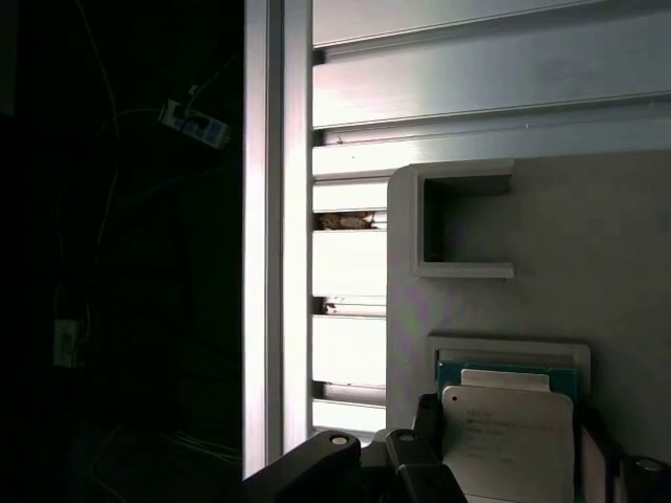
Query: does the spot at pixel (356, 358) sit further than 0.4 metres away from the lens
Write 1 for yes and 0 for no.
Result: 0
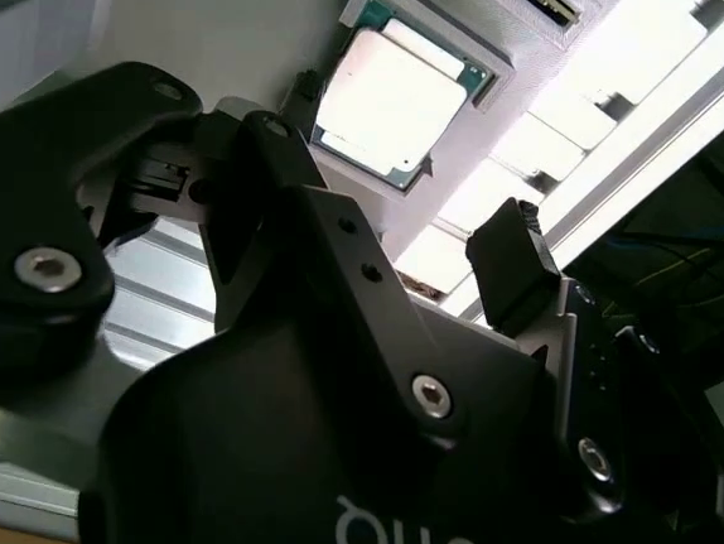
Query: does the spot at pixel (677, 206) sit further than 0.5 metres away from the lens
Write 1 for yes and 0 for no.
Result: 1
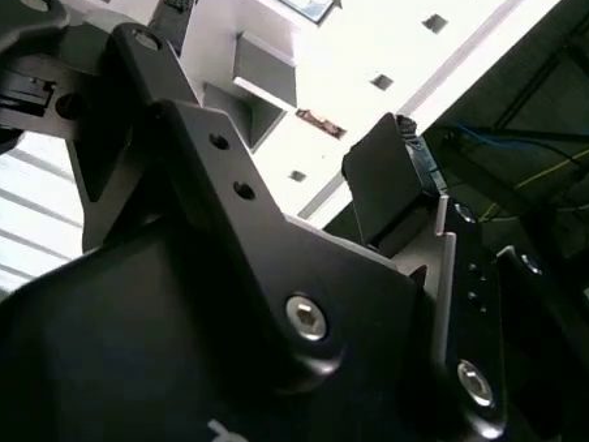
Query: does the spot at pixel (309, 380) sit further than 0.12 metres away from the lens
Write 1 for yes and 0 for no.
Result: 0
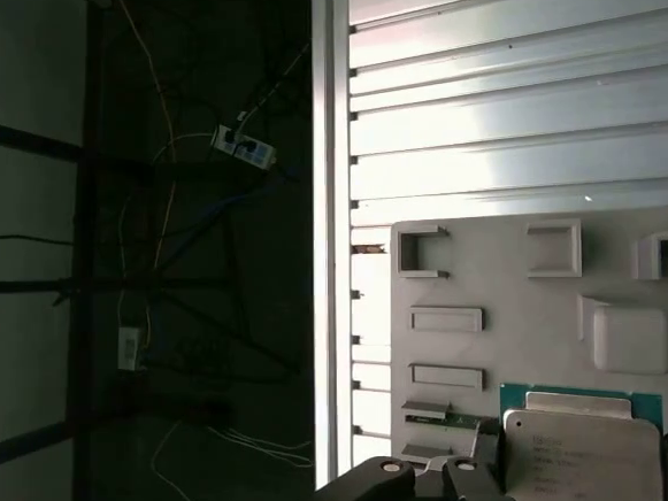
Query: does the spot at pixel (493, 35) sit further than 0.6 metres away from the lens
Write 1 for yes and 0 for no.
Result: 0
